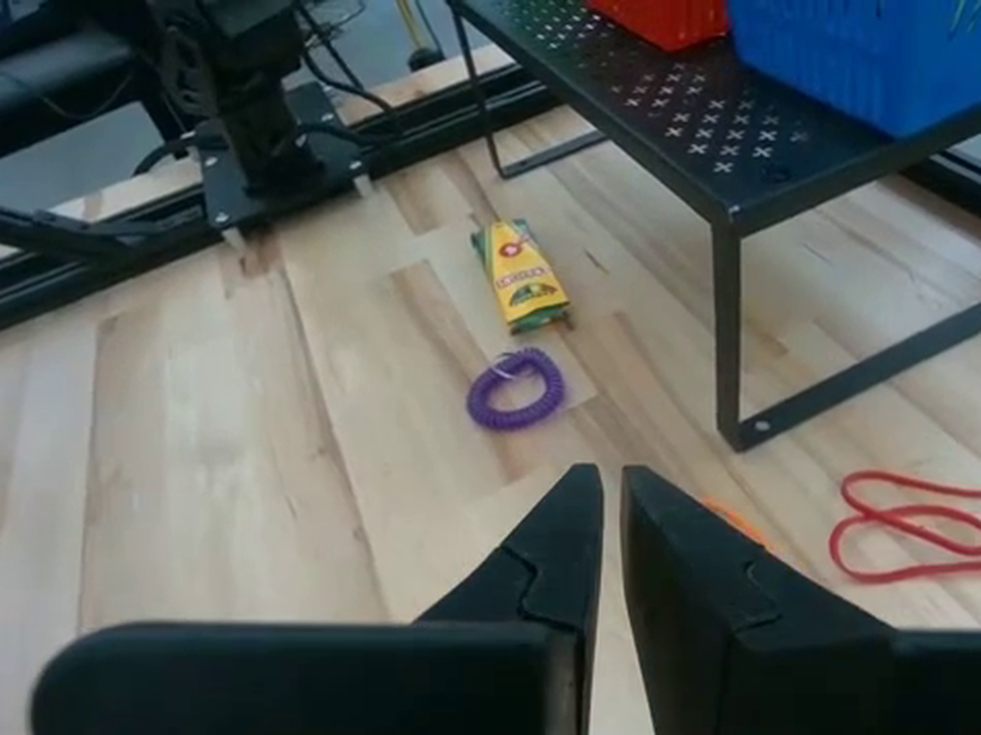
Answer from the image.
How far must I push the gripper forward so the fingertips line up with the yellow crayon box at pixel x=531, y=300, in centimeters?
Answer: 28.2 cm
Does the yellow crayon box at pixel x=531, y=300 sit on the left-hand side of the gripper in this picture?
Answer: Yes
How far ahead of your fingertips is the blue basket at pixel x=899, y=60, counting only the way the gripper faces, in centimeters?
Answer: 12.1 cm
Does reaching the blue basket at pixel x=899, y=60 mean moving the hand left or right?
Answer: Right
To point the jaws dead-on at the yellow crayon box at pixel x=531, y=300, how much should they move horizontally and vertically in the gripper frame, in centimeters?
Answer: Left by 2.5 cm, down by 4.0 cm
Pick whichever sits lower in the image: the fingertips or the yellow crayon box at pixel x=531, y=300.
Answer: The fingertips
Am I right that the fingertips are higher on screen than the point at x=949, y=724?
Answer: Yes
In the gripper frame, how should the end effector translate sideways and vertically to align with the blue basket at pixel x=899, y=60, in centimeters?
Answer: Right by 9.1 cm, up by 7.4 cm
